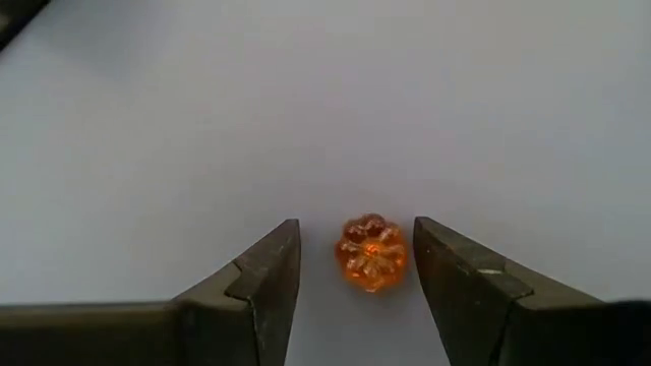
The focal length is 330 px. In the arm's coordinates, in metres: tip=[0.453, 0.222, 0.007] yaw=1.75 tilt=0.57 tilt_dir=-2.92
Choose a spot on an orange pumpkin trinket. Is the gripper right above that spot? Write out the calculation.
Orange pumpkin trinket: pixel (371, 252)
Where the gripper would land: (355, 239)
Offset right in the picture ~ 0.004 m
Offset up in the picture ~ -0.004 m
Picture right, in the arm's axes = (cos(yaw), sin(yaw)) = (cos(1.75), sin(1.75)) = (-0.178, 0.984)
Picture up, in the arm's axes = (-sin(yaw), cos(yaw)) = (-0.984, -0.178)
Move = offset right * picture right + offset up * picture up = 0.004 * (-0.178, 0.984) + (-0.004) * (-0.984, -0.178) = (0.003, 0.005) m
Target = tip + move = (0.453, 0.222) + (0.003, 0.005) = (0.456, 0.227) m
Length of the move = sqrt(0.003**2 + 0.005**2) = 0.006 m
Lined up (within 0.02 m)? 0.006 < 0.02, so yes
